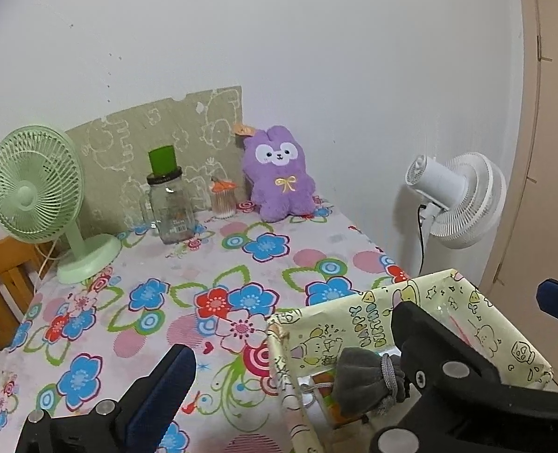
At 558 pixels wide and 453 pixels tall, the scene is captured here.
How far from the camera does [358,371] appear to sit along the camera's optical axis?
0.612 ft

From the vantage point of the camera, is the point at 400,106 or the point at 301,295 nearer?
the point at 301,295

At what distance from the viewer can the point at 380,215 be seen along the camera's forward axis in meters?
0.854

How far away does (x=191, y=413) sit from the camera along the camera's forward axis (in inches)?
9.32

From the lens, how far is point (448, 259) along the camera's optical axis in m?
1.062

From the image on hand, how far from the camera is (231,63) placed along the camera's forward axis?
0.566 m

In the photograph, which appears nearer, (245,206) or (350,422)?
(350,422)

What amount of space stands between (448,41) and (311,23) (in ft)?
1.498

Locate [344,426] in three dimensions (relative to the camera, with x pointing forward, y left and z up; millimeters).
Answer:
(191, -50, -163)

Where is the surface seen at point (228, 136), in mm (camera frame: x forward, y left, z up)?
(640, 120, 209)

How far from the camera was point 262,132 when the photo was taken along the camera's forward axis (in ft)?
2.077

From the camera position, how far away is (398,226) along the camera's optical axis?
89.8 cm

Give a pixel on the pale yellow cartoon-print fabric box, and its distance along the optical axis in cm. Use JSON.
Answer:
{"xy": [310, 443], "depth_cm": 12.5}

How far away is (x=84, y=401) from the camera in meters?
0.241

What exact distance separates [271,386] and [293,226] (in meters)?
0.347

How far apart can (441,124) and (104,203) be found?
3.213 ft

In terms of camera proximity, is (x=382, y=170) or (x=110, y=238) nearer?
(x=110, y=238)

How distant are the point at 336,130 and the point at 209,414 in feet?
2.200
